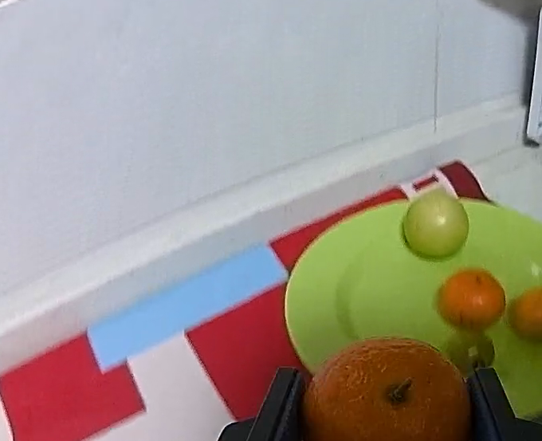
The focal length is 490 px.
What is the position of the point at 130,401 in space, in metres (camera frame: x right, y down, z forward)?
(-0.098, 0.115, 0.300)

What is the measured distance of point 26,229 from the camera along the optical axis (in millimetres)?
315

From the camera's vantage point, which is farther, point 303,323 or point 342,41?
point 342,41

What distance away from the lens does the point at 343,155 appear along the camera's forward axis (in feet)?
1.359

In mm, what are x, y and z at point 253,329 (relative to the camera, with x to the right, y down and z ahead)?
(-14, 75, 335)

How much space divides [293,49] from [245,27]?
44 millimetres

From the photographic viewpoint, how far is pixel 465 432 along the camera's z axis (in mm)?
90

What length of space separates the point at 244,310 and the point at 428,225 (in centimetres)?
14.7

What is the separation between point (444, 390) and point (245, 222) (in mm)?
295

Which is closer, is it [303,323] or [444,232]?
[303,323]

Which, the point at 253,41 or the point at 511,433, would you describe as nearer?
the point at 511,433

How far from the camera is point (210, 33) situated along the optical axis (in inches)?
12.46

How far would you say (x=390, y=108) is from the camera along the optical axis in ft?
1.366

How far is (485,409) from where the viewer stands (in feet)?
0.281

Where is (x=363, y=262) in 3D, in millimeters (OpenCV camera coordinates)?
(69, 31, 360)

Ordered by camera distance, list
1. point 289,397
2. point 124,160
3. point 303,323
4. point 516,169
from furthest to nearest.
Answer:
point 516,169 → point 124,160 → point 303,323 → point 289,397

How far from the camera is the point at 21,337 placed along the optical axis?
0.325 meters

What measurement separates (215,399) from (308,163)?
0.205 m

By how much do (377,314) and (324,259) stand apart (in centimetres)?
6.0

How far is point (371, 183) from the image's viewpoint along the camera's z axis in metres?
0.419

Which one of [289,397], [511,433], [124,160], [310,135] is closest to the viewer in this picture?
[511,433]

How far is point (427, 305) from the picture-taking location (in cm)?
31.9
